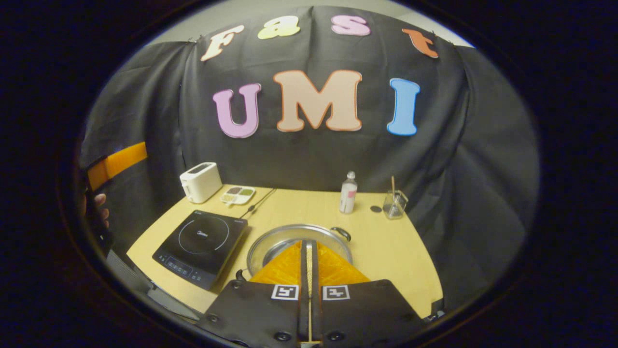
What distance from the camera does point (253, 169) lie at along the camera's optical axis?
77.6 centimetres

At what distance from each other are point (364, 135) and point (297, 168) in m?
0.364

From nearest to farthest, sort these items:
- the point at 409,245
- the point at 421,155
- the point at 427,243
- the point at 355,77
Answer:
the point at 409,245, the point at 355,77, the point at 421,155, the point at 427,243

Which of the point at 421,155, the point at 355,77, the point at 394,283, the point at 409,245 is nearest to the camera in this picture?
the point at 394,283

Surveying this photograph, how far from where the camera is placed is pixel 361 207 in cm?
67.8

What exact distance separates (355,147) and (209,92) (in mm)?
796

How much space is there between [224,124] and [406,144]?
89.3 cm

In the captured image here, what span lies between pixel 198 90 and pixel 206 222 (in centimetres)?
75.0

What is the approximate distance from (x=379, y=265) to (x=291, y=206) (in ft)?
1.522

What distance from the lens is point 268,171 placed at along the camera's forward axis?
0.779 m

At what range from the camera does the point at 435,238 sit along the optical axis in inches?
26.68

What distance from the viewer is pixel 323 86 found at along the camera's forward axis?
545 millimetres

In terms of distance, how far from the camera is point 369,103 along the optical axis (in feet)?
1.836

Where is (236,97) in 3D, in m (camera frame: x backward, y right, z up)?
(-0.558, -0.334, 0.413)

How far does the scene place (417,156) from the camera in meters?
0.635

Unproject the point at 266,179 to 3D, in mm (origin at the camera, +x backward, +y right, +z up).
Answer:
(-803, -230, -8)

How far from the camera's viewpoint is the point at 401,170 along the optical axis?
2.262 ft

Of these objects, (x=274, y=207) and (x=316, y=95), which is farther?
(x=274, y=207)

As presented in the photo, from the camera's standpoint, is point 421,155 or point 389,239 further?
point 421,155

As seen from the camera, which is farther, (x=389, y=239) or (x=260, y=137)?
(x=260, y=137)

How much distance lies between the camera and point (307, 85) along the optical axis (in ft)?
1.796

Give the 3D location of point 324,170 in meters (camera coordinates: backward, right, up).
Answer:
(-0.749, 0.072, 0.038)
